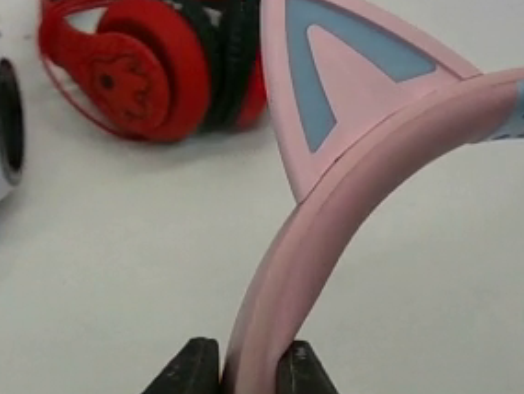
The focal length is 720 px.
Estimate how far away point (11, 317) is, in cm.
36.4
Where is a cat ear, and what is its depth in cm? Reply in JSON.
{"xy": [346, 63], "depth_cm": 15.2}
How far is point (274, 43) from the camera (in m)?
0.15
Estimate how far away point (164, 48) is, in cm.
39.6
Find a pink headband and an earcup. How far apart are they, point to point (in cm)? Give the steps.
Pink headband: pixel (370, 96), depth ≈ 15.2 cm
Earcup: pixel (157, 26), depth ≈ 39.6 cm
Offset across the image ≈ 13.1 cm
Depth offset = 39.6 - 15.2 = 24.4 cm
Total distance = sqrt(offset across the image^2 + depth offset^2) = sqrt(13.1^2 + 24.4^2) = 27.7 cm
